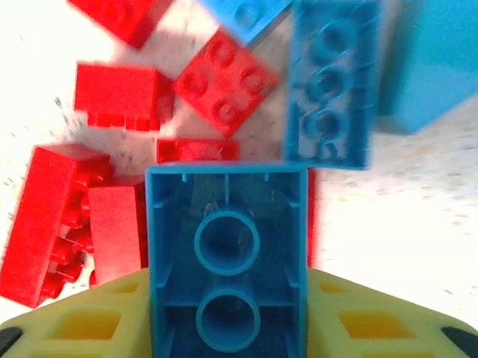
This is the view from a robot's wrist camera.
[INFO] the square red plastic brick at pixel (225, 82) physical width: 0.03 m
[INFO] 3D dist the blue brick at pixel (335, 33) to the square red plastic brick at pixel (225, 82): 0.05 m
